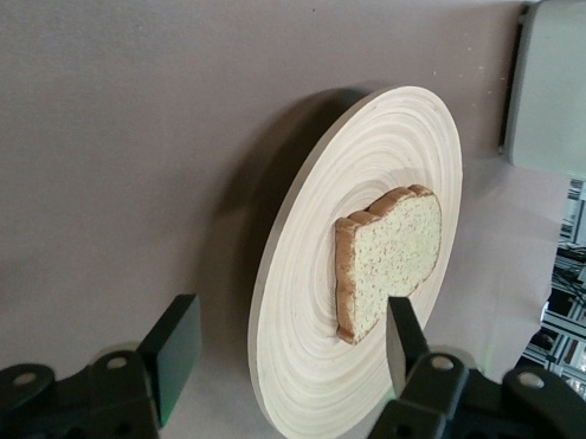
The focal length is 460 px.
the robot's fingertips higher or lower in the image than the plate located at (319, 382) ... higher
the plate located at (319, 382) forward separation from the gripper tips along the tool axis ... 0.193 m
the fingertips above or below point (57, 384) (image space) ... above
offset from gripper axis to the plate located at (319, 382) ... right 0.008 m, down 0.135 m
